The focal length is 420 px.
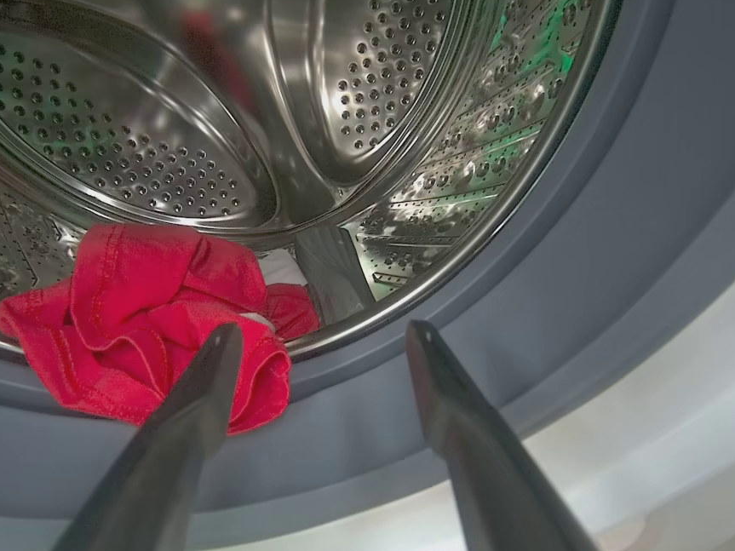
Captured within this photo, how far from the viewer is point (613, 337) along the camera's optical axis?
13.3 centimetres

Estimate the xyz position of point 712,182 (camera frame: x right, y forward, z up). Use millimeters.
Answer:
(96, 124, 26)

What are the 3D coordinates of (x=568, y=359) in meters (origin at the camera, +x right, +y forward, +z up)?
(0.065, 0.140, -0.028)

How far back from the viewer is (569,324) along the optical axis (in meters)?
0.146

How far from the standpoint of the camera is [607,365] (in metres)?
0.131

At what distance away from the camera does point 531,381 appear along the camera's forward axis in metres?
0.144

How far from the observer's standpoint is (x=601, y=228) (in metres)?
0.153

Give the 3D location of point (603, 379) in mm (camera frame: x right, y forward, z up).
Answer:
(71, 131, -32)

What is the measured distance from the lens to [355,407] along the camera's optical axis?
0.167 meters

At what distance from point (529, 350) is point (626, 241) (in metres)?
0.047

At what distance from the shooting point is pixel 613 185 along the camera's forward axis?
15.5 centimetres

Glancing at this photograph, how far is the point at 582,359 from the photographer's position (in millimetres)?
137

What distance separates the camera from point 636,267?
0.445ft
